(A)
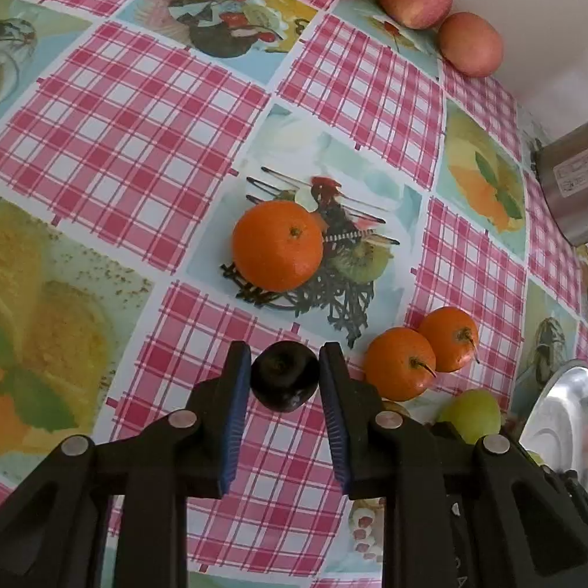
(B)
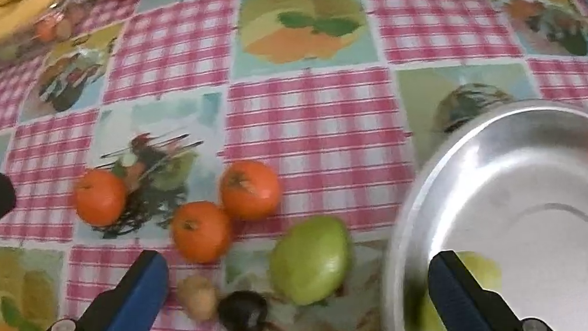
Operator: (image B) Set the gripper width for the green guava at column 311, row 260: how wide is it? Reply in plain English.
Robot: My estimate is 4.2 cm.
